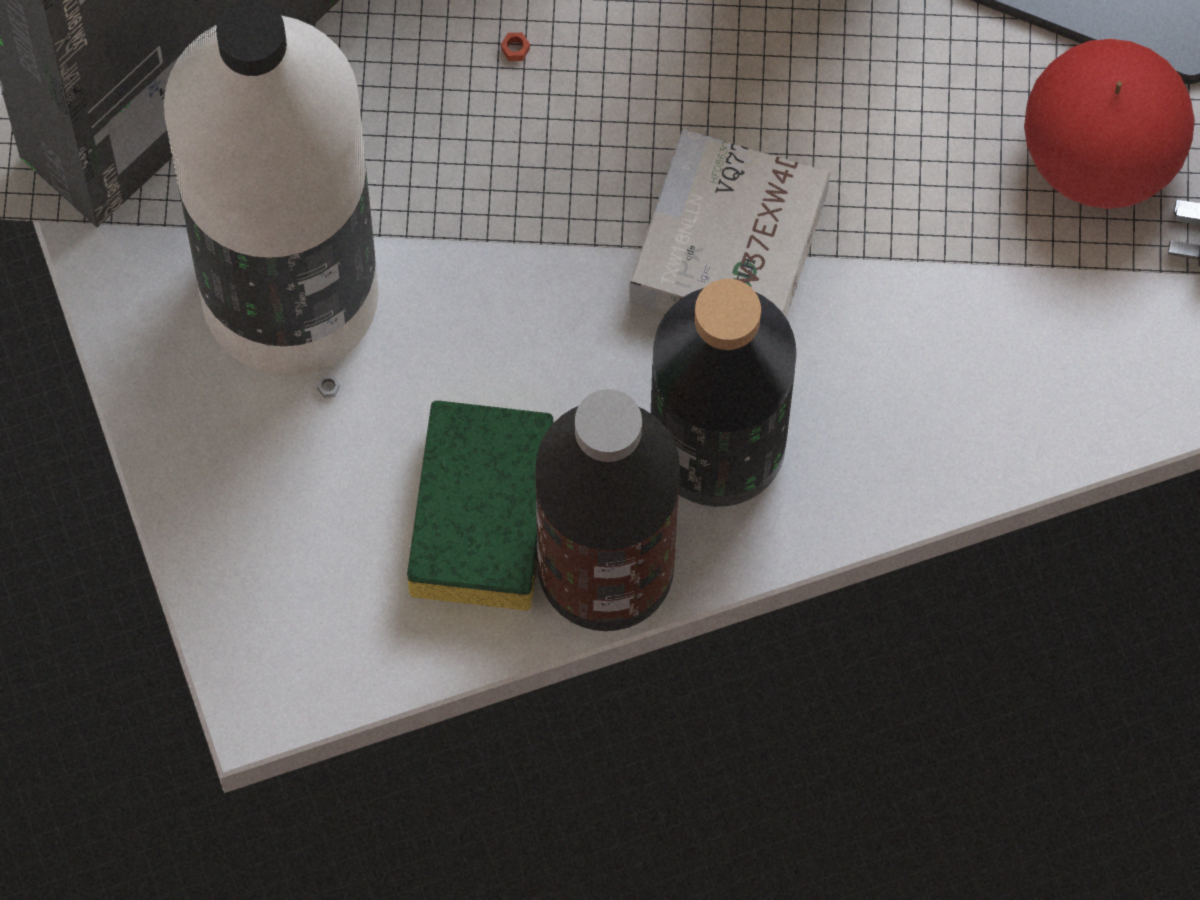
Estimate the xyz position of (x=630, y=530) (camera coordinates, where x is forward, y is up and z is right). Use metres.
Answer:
(2.248, -0.037, 0.014)

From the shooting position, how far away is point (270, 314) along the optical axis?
7.709ft

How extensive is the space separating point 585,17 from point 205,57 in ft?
1.154

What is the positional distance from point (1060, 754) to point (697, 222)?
0.833m

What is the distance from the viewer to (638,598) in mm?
2347

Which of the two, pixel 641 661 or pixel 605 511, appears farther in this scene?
pixel 641 661

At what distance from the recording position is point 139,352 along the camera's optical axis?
243.1 cm

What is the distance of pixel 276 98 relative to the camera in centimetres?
217.5

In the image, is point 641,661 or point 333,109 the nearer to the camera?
point 333,109

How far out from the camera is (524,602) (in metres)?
2.373

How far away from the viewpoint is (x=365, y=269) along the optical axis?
2.368 m

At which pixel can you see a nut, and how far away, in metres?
(324, 381), 2.423 metres

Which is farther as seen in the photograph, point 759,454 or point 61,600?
point 61,600

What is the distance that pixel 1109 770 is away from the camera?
3.155m

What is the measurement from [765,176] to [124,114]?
318 mm

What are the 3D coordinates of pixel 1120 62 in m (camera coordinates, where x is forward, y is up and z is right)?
(2.404, 0.189, 0.254)

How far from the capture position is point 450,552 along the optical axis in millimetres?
2364

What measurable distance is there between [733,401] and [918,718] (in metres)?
0.918
